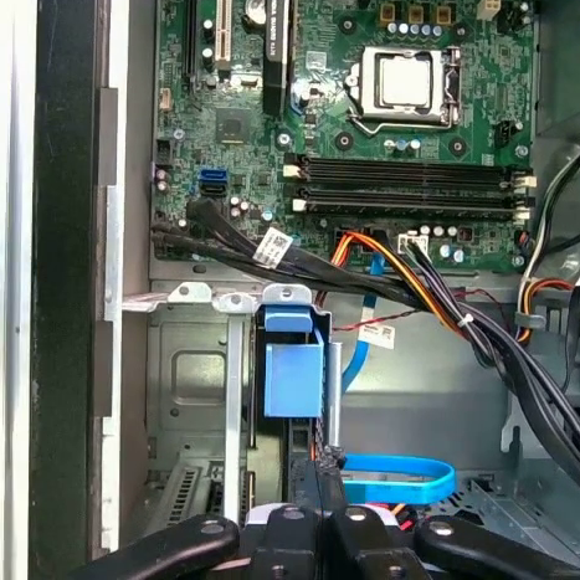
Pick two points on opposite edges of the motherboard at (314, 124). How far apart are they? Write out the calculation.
True size ≈ 24.5 cm
Endpoints: (155, 122), (531, 128)
Apparent size = √((531 - 155)² + (128 - 122)²) = 376 px
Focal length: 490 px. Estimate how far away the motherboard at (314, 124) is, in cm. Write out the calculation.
Depth = focal length · true size / apparent size = 490 · 24.5 / 376 = 31.9 cm
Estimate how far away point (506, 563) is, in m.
0.093
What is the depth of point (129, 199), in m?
0.261
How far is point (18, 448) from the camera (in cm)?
32.7
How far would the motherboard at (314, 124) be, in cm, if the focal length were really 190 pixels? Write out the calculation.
Depth = focal length · true size / apparent size = 190 · 24.5 / 376 = 12.4 cm
